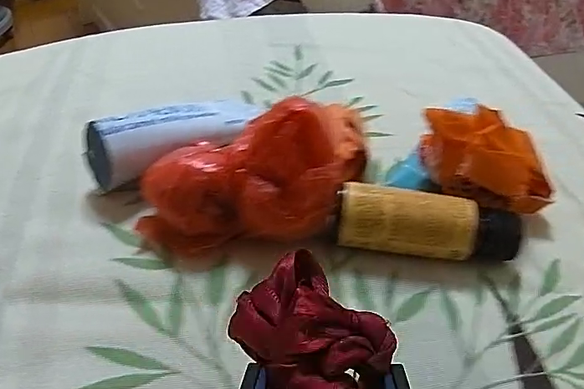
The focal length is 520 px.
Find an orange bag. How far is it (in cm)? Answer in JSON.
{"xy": [272, 183], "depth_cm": 17.1}
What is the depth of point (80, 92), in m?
0.27
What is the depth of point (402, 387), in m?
0.10
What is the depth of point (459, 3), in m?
0.71
